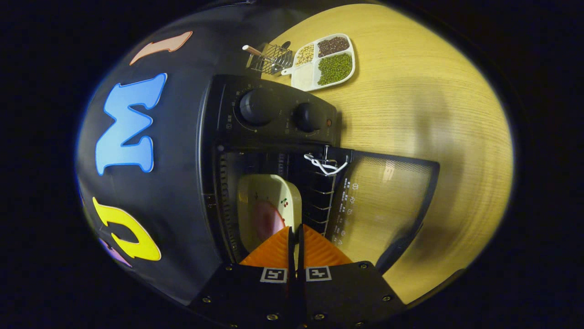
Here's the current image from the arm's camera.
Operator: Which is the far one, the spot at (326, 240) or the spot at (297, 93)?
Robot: The spot at (297, 93).
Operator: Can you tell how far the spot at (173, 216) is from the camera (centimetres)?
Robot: 34.3 cm.
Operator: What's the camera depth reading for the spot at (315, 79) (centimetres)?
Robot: 21.4 cm.
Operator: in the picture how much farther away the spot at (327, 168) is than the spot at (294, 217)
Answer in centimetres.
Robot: 3.5 cm.
